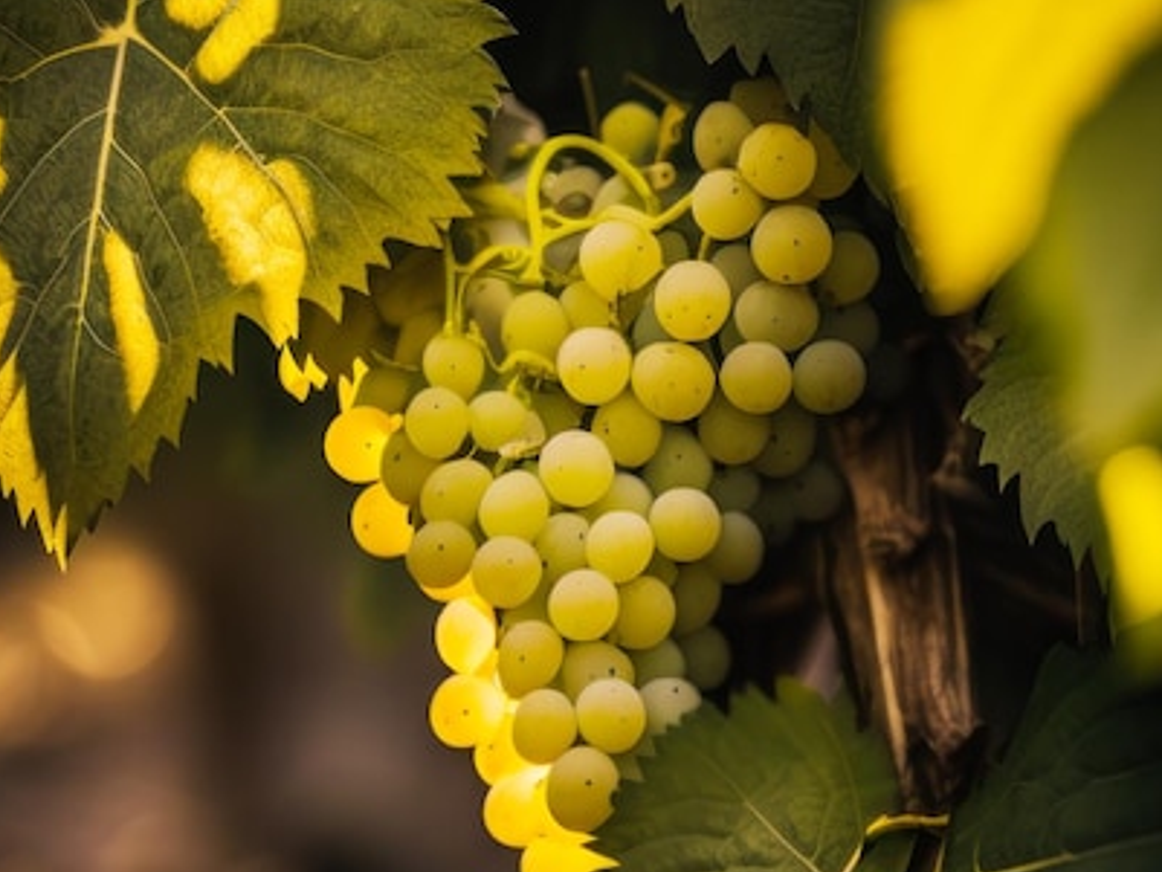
In this picture, how far from the camera is the bunch of green grapes?
40.9 cm
Which sits closer to the camera, the spot at [946, 24] or the spot at [937, 798], in this frame?
the spot at [946, 24]
distance the bunch of green grapes @ [607, 436] and the grapevine leaf @ [128, 82]
10.3 cm
Please identify which of the spot at [39, 360] and the spot at [1134, 250] is nearest the camera.
the spot at [1134, 250]
What is the distance between the camera and the grapevine leaf @ [128, 82]?
41.3 cm
